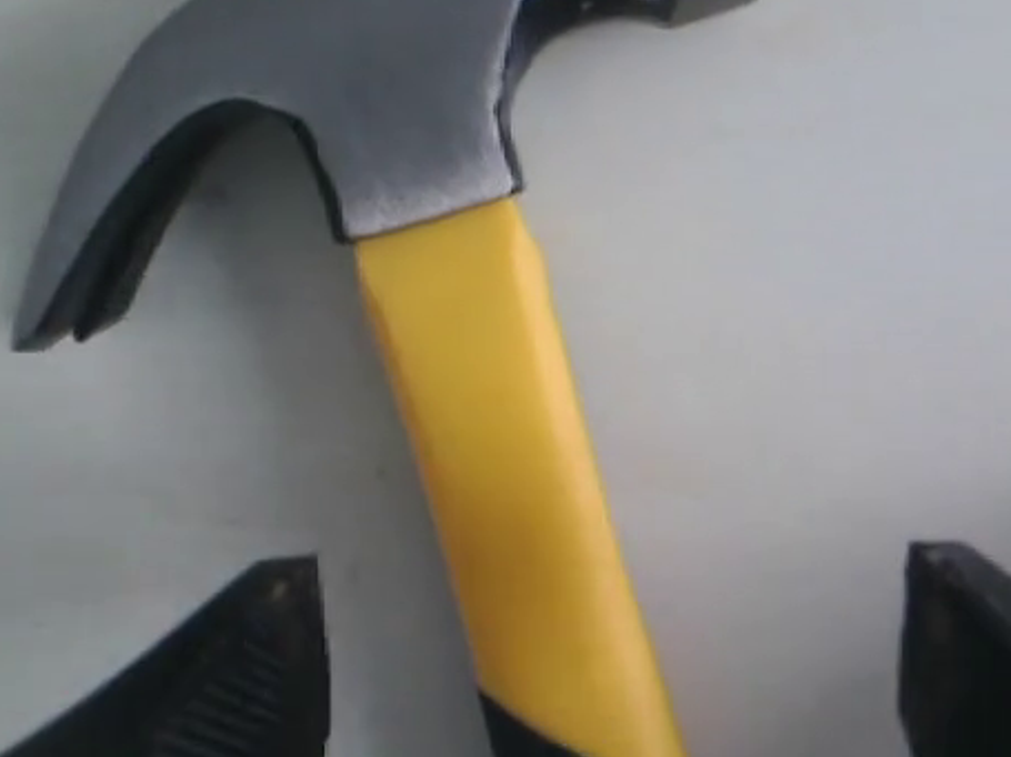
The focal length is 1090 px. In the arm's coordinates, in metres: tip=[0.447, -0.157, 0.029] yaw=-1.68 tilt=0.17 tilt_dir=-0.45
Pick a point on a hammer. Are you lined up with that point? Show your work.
Hammer: pixel (387, 34)
Going straight down, the gripper lands at: (599, 533)
Offset right in the image ~ -0.027 m
Offset up in the image ~ 0.065 m
Image right, in the arm's axes = (cos(yaw), sin(yaw)) = (cos(-1.68), sin(-1.68)) = (-0.109, -0.994)
Image up, in the arm's axes = (-sin(yaw), cos(yaw)) = (0.994, -0.109)
Move = offset right * image right + offset up * image up = -0.027 * (-0.109, -0.994) + 0.065 * (0.994, -0.109) = (0.068, 0.020) m
Target = tip + move = (0.447, -0.157) + (0.068, 0.020) = (0.515, -0.137) m
Distance to move = sqrt(0.068**2 + 0.020**2) = 0.071 m
Lined up (within 0.02 m)? 0.071 >= 0.02, so no
